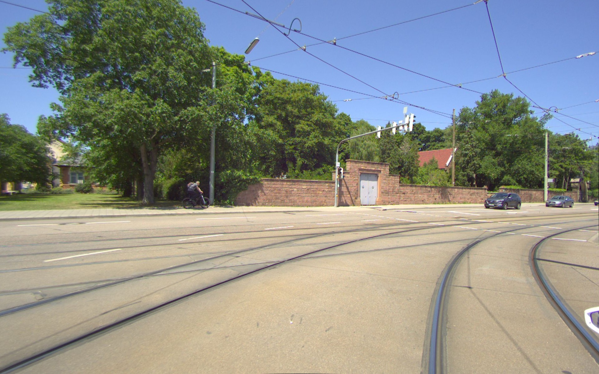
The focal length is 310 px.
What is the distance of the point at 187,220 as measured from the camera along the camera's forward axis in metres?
13.4

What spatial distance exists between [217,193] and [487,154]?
5155 centimetres

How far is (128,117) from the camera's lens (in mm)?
16867

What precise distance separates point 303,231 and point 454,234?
17.8 ft

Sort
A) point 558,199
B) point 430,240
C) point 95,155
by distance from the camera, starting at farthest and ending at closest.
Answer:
point 558,199, point 95,155, point 430,240

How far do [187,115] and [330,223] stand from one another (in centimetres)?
1098

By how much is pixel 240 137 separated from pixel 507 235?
18.3m

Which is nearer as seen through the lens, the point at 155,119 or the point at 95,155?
the point at 155,119

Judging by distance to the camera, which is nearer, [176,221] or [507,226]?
[176,221]

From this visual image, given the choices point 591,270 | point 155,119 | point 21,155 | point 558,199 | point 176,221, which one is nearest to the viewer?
point 591,270

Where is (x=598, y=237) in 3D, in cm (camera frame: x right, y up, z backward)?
(996, -158, -1031)

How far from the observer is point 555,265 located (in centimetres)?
654

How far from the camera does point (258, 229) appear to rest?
11.3 meters

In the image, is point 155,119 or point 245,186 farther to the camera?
point 245,186

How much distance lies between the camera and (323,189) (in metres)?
25.7

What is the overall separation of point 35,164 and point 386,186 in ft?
141

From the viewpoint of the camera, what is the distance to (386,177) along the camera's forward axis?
96.4 feet

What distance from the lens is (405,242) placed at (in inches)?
362

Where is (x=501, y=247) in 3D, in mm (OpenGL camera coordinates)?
(5507, -1540, -8471)

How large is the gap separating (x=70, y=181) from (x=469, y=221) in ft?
204

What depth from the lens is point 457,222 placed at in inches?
601

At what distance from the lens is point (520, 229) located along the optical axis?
12759 mm

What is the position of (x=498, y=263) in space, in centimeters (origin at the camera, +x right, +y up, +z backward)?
(424, -154, -663)
